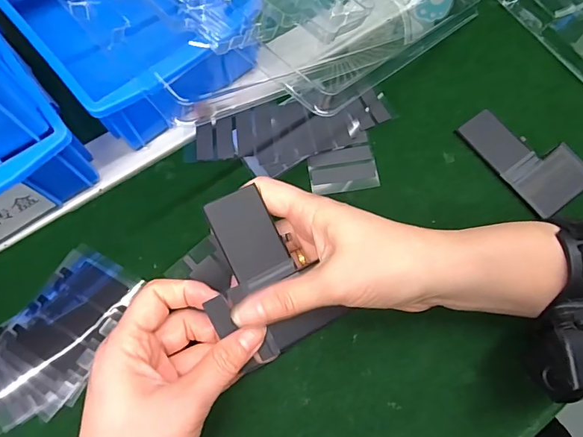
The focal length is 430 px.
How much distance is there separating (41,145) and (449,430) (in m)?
0.30

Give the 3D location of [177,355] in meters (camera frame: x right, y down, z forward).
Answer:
(-0.066, 0.080, 0.256)

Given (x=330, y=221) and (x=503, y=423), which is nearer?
(x=330, y=221)

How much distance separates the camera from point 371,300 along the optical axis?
0.699ft

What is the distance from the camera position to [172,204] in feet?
1.04

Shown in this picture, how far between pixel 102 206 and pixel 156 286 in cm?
10.8

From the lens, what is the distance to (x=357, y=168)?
0.32 metres

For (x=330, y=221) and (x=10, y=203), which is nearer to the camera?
(x=330, y=221)

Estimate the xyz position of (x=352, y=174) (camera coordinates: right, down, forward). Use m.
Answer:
(0.046, -0.033, 0.317)

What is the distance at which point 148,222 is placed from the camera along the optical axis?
313 mm

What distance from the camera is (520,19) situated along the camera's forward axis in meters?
0.36

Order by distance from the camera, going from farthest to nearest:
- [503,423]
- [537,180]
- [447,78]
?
[447,78], [537,180], [503,423]

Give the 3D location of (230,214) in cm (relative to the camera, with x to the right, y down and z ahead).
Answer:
(-3.5, -0.2, 25.2)

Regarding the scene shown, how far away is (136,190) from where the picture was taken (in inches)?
12.68

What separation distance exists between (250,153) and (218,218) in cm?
9.1

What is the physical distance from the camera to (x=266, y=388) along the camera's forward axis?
0.885 feet

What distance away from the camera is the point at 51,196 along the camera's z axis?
30.1cm

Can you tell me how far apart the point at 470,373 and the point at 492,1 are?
1.040 ft

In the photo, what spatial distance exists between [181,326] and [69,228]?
12.4 cm

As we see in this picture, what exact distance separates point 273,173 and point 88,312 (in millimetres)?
155

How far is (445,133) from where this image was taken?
1.076ft

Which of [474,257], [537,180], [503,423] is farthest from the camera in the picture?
[537,180]

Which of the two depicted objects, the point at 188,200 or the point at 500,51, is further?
the point at 500,51
